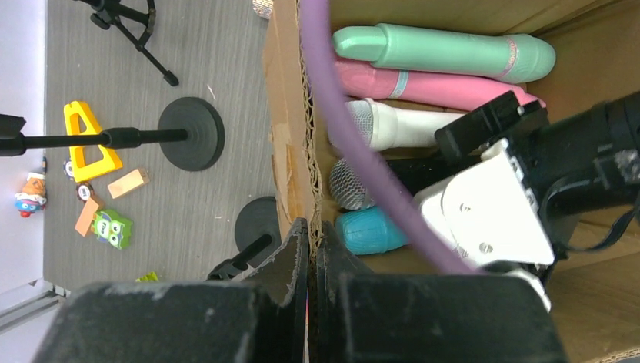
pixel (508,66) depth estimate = 29.5 cm
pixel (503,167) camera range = 16.3 cm
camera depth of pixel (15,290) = 63.2 cm
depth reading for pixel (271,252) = 47.3 cm
